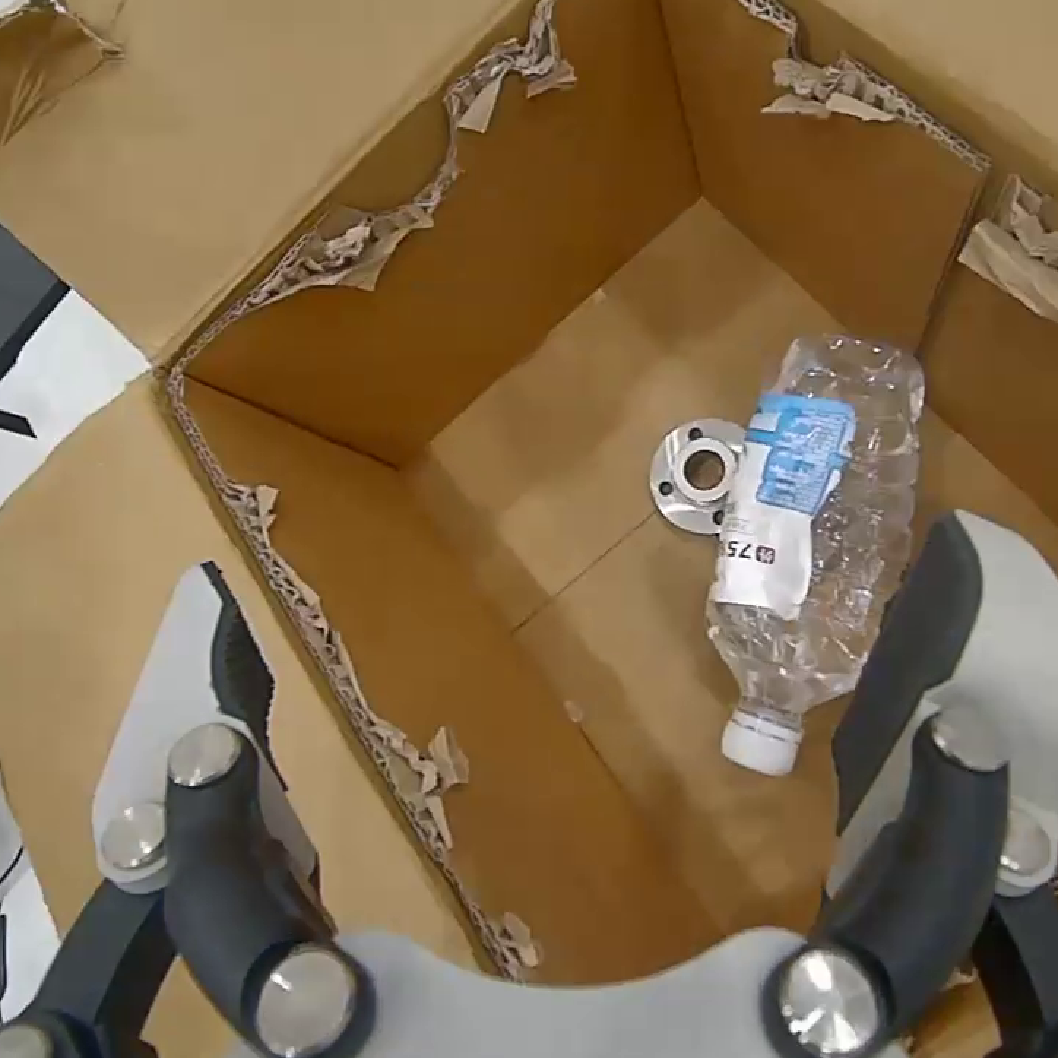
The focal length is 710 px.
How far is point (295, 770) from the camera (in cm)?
20.1
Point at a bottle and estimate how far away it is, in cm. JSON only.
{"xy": [819, 515], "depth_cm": 29.7}
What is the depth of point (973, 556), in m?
0.09
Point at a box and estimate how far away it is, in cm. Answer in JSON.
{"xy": [404, 129], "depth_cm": 24.1}
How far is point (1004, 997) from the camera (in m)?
0.07
